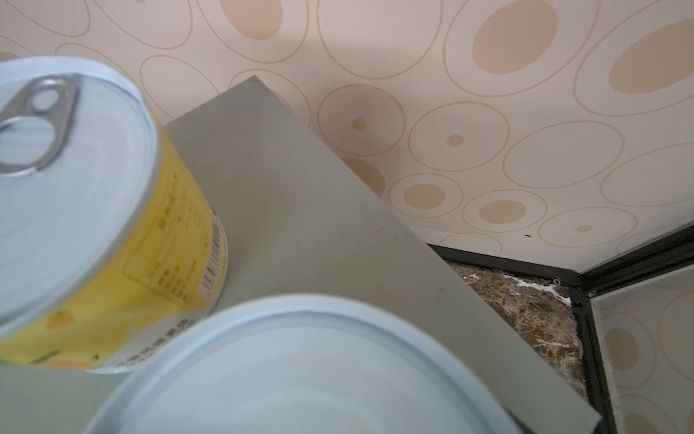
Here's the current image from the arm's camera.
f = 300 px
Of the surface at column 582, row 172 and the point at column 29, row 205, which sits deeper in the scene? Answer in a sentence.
My answer is the surface at column 582, row 172.
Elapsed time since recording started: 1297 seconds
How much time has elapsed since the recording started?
1297 seconds
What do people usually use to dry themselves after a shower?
A towel
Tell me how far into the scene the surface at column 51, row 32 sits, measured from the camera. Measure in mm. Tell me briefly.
About 305 mm.
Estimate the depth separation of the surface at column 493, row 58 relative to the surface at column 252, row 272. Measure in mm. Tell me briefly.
Around 160 mm, I think.
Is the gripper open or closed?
Can't tell; no gripper fingers are clearly visible.
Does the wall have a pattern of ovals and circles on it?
Yes, it does.
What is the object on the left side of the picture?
It is a can with a yellow label and a pull-tab lid.
